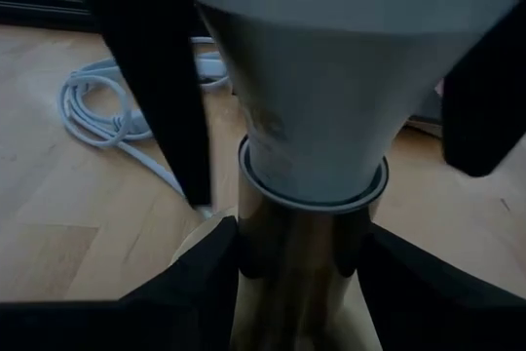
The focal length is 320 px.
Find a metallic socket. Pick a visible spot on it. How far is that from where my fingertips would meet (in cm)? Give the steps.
Where the fingertips would meet: pixel (297, 233), depth ≈ 11.0 cm
Metallic socket: pixel (301, 237), depth ≈ 7.5 cm
Forward = object depth − fingertip depth = 7.5 − 11.0 = -3.5 cm
Right of the fingertips ≈ -0.2 cm
Down from the fingertips ≈ -0.5 cm
Straight-line distance = √(forward² + right² + down²) = √((-3.5)² + (-0.2)² + (-0.5)²) = 3.5 cm
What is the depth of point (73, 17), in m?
0.365
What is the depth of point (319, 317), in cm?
10.1
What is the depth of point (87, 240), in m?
0.148
